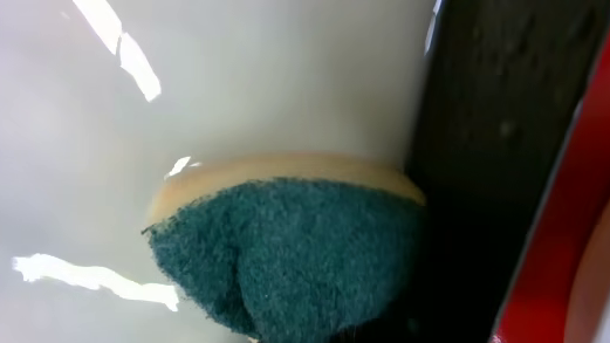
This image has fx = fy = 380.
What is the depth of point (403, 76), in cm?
8.5
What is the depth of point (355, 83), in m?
0.086
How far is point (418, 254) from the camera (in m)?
0.079
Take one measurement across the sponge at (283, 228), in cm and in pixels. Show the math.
Physical size ≈ 5.4 cm
Edge pixels: (197, 165), (387, 304)
Size in the image = √((387 − 197)² + (304 − 165)²) = 235 px
